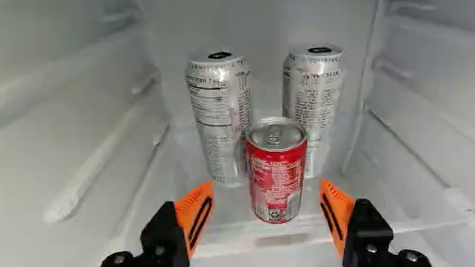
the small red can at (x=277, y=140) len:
107 mm
